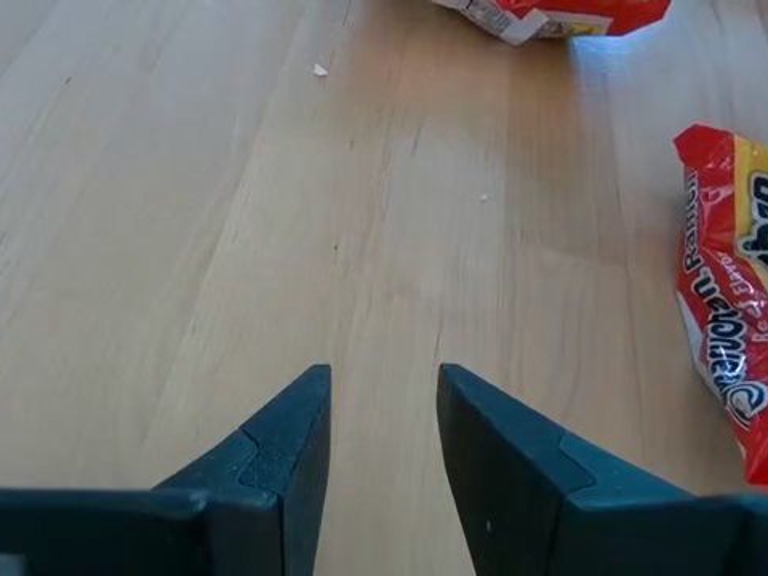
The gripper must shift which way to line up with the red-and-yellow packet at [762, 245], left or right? Pretty sure it's right.
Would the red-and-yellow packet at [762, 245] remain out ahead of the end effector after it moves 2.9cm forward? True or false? True
